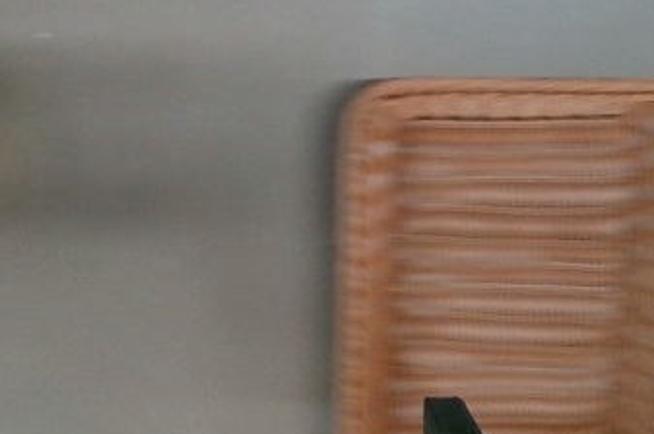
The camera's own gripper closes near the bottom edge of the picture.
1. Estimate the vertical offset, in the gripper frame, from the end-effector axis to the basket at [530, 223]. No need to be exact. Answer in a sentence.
It's 5 centimeters down in the gripper's frame.
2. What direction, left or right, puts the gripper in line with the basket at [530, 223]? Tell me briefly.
The basket at [530, 223]? right.
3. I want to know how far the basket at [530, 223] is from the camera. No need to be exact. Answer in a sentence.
The basket at [530, 223] sits about 55 centimeters away.
